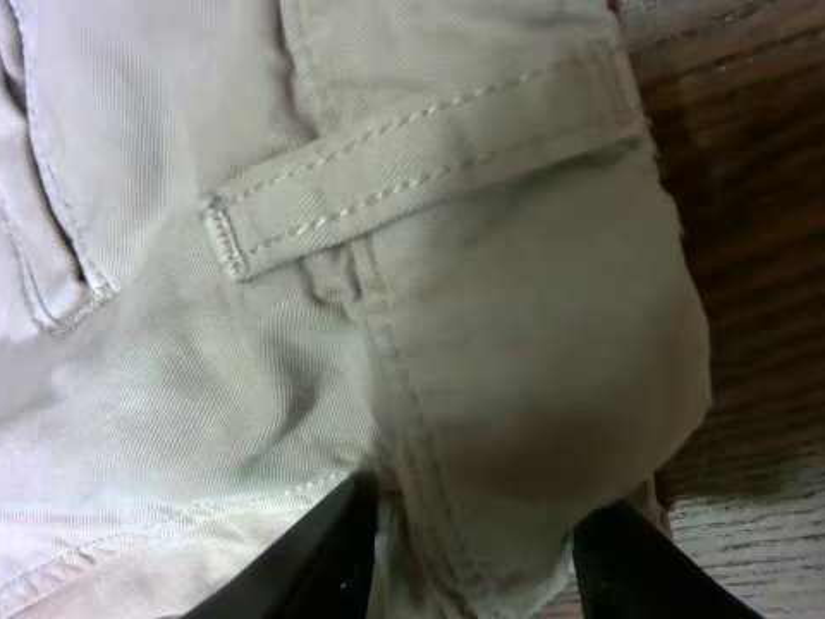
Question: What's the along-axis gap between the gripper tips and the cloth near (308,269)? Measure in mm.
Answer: Around 6 millimeters.

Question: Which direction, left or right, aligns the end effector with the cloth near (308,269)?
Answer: Left.

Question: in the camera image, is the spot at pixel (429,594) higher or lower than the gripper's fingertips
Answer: Lower.

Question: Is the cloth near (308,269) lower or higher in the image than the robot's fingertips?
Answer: Higher.

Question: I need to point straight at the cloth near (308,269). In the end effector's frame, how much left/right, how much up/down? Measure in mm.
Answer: 24 millimeters left and 42 millimeters up.

